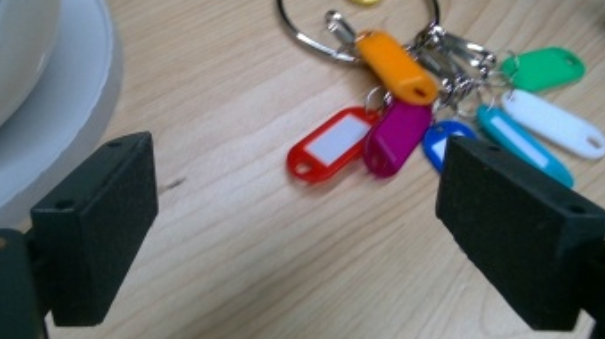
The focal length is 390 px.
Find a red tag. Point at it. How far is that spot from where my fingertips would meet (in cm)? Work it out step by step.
Where the fingertips would meet: pixel (293, 159), depth ≈ 11.4 cm
Red tag: pixel (327, 148), depth ≈ 15.9 cm
Forward = object depth − fingertip depth = 15.9 − 11.4 = 4.5 cm
Right of the fingertips ≈ 1.8 cm
Down from the fingertips ≈ -0.1 cm
Distance = √(forward² + right² + down²) = √(4.5² + 1.8² + (-0.1)²) = 4.8 cm
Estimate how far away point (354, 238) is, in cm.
14.7
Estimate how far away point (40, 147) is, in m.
0.142
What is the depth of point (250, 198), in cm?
15.2
